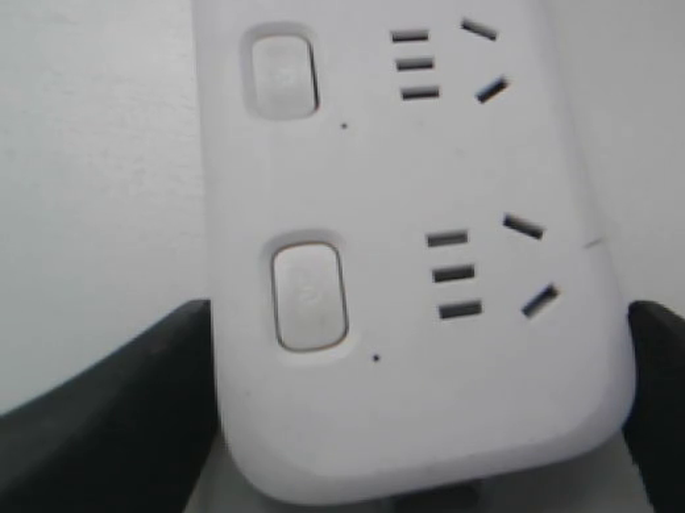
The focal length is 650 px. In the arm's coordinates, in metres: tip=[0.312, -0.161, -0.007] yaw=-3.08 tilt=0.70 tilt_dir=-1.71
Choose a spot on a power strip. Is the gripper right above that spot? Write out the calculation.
Power strip: pixel (419, 324)
Spot straight below the gripper: (428, 374)
Offset right in the picture ≈ -0.006 m
Offset up in the picture ≈ 0.006 m
Picture right, in the arm's axes = (cos(yaw), sin(yaw)) = (cos(-3.08), sin(-3.08)) = (-0.998, -0.062)
Picture up, in the arm's axes = (-sin(yaw), cos(yaw)) = (0.062, -0.998)
Move = offset right × picture right + offset up × picture up = -0.006 × (-0.998, -0.062) + 0.006 × (0.062, -0.998) = (0.006, -0.006) m
New position = tip + move = (0.312, -0.161) + (0.006, -0.006) = (0.318, -0.167) m
Length of the move = √(0.006² + (-0.006)²) = 0.008 m
Lined up (within 0.02 m)? 0.008 < 0.02, so yes
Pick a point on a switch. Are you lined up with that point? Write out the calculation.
Switch: pixel (306, 270)
Spot straight below the gripper: (428, 374)
Offset right in the picture ≈ -0.023 m
Offset up in the picture ≈ 0.013 m
Picture right, in the arm's axes = (cos(yaw), sin(yaw)) = (cos(-3.08), sin(-3.08)) = (-0.998, -0.062)
Picture up, in the arm's axes = (-sin(yaw), cos(yaw)) = (0.062, -0.998)
Move = offset right × picture right + offset up × picture up = -0.023 × (-0.998, -0.062) + 0.013 × (0.062, -0.998) = (0.024, -0.012) m
New position = tip + move = (0.312, -0.161) + (0.024, -0.012) = (0.336, -0.173) m
Length of the move = √(0.024² + (-0.012)²) = 0.027 m
Lined up (within 0.02 m)? 0.027 ≥ 0.02, so no
